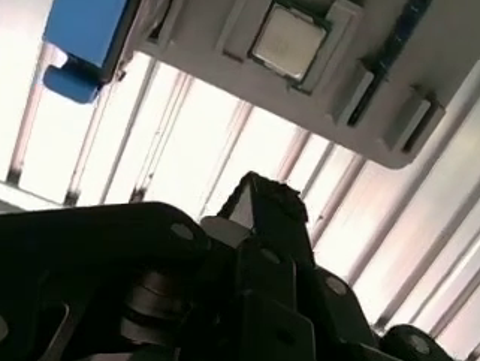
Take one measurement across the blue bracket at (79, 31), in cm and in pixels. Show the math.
True size ≈ 2.1 cm
Edge pixels: (47, 21), (111, 41)
Apparent size = √((111 - 47)² + (41 - 21)²) = 67 px
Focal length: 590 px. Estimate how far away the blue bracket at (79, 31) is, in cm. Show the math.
Depth = focal length × true size / apparent size = 590 × 2.1 / 67 = 18.5 cm
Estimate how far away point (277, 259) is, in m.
0.129
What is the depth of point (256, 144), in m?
0.372
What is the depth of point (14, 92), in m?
0.362
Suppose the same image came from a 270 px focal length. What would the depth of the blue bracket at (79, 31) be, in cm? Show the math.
Depth = focal length × true size / apparent size = 270 × 2.1 / 67 = 8.5 cm
